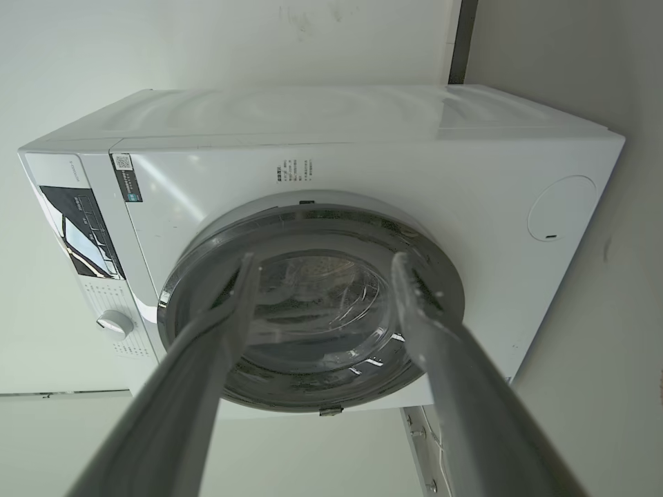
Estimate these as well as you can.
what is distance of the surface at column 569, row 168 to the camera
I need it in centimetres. approx. 51.9 cm
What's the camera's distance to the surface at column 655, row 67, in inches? approx. 18.9 in
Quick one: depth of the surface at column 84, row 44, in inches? approx. 34.0 in
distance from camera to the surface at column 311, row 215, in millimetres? approx. 434 mm
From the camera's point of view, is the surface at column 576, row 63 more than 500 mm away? yes
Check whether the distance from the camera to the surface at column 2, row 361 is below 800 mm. no
